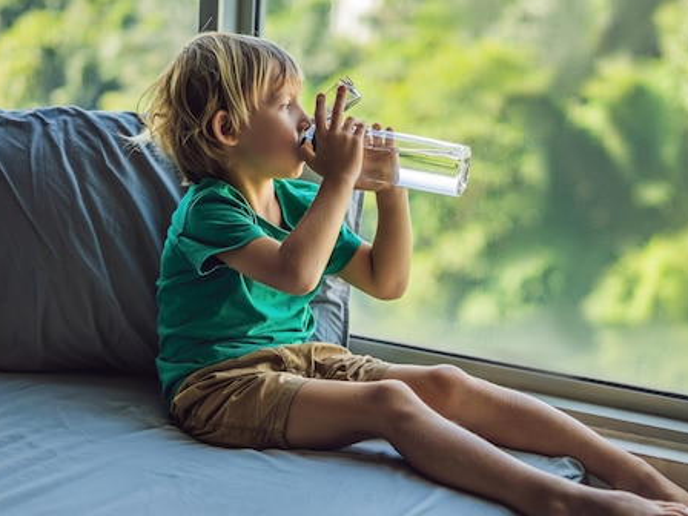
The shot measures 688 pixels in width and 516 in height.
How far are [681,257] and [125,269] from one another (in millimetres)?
853

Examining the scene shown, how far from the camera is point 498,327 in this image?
197 cm

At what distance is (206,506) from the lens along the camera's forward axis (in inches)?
52.9

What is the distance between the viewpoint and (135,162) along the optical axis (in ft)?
6.31

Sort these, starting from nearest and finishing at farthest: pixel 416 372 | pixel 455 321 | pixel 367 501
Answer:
pixel 367 501 < pixel 416 372 < pixel 455 321

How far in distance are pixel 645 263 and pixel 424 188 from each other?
368 millimetres

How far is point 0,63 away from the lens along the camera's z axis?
2461 mm

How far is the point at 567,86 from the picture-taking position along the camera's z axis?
185 cm

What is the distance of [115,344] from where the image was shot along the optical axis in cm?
183

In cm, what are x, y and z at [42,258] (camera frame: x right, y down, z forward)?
(-47, 0, 185)

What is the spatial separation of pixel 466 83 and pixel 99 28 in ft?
2.64

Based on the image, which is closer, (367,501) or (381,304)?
(367,501)

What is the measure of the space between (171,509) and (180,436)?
267 mm

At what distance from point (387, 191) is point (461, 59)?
30 cm

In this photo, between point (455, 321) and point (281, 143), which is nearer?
point (281, 143)

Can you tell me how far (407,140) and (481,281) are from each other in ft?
1.12

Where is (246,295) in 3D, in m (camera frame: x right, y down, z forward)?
(-0.14, 0.05, 1.69)

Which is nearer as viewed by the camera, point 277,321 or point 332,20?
point 277,321

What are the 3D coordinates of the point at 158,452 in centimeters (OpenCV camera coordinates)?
(-24, 25, 152)

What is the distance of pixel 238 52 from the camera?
66.8 inches

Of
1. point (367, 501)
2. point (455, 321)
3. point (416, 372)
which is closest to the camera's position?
point (367, 501)

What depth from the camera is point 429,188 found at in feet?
5.79

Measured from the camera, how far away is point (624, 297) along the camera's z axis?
6.08 ft
